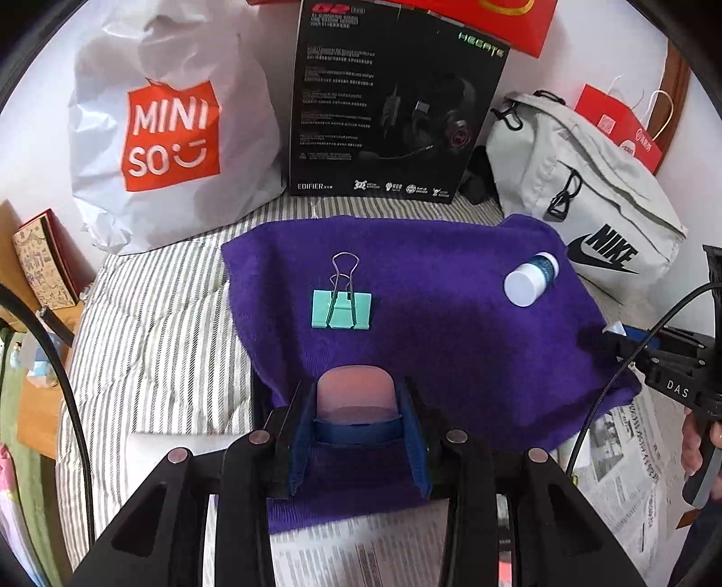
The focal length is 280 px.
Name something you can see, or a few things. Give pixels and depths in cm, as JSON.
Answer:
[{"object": "purple towel", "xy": [451, 325], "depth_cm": 21.7}, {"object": "Miniso bag", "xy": [172, 136], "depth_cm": 13.2}, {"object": "black headset box", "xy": [388, 104], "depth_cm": 21.5}, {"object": "green binder clip", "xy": [342, 308], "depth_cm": 19.6}]

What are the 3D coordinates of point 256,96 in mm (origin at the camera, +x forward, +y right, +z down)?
(159, -80, -173)

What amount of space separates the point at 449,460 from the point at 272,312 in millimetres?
141

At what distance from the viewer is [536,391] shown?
19.1 cm

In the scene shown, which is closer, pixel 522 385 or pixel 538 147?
pixel 522 385

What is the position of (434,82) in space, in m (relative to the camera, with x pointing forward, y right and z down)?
(0.194, 0.076, -0.228)

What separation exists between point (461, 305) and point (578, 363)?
0.147 m

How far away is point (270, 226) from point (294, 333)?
89 millimetres

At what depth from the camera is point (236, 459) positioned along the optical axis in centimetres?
6.3

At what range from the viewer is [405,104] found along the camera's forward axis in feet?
0.708

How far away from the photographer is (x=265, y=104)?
7.03 inches

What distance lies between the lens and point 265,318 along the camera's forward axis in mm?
167

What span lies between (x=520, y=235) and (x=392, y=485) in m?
0.276

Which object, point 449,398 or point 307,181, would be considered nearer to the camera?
point 449,398

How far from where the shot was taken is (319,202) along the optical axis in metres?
0.298

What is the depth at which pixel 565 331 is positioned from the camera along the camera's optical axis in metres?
0.232

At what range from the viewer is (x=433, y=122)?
23.5 cm

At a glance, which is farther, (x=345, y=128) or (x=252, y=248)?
(x=345, y=128)
